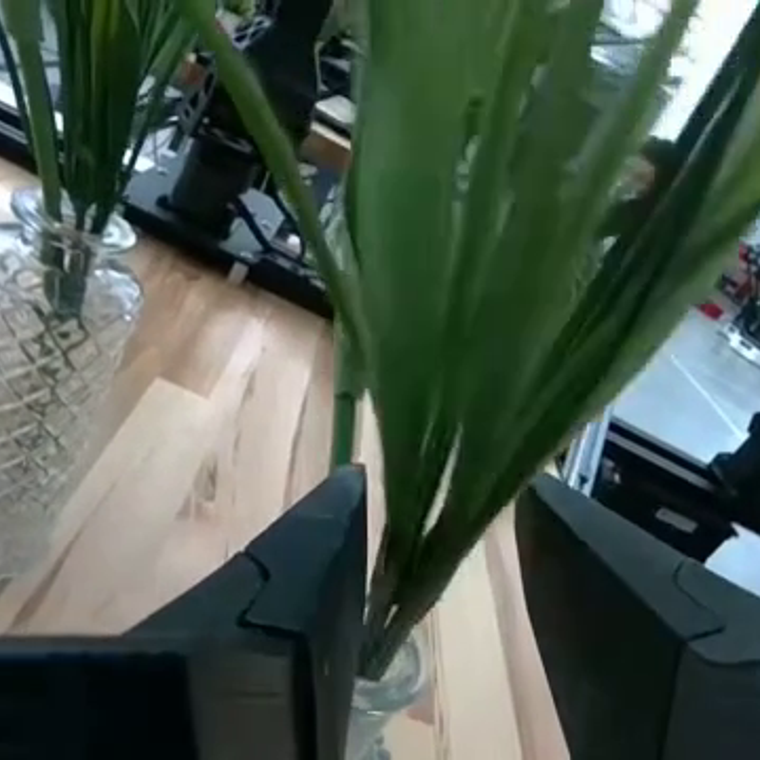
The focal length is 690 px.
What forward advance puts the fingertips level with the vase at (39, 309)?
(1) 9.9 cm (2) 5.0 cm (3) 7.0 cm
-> 1
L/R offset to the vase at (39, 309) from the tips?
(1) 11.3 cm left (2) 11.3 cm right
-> 1
